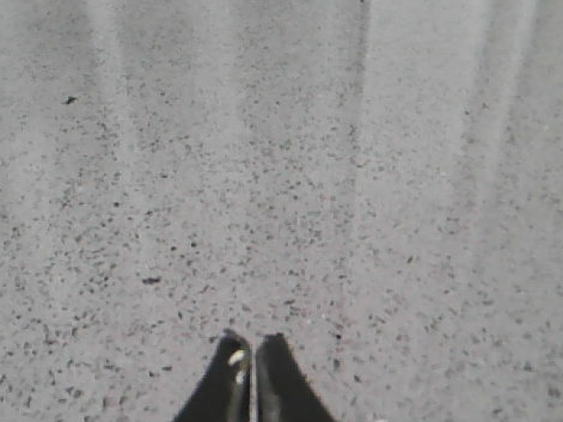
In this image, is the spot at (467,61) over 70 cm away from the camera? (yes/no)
no

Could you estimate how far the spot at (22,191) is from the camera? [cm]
23.6 cm

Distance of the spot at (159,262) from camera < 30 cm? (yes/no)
yes

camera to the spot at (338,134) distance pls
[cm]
27.5 cm

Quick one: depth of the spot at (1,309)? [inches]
7.2 in

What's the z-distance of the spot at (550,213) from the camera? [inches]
8.8 in

